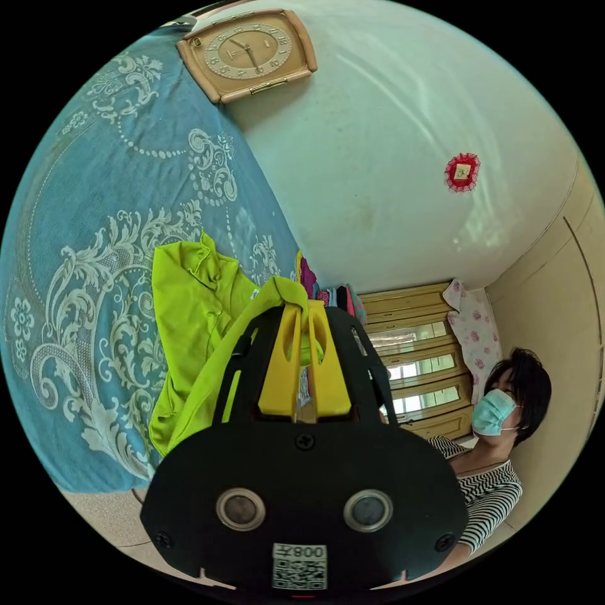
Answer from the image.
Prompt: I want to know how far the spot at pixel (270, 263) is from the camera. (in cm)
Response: 115.4

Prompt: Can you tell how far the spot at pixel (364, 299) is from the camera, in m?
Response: 3.269

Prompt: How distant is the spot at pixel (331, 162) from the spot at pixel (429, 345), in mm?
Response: 3187

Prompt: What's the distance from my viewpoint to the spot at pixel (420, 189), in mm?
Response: 1225

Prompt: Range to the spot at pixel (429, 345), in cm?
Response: 268.4

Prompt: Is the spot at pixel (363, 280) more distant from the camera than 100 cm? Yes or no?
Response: Yes.

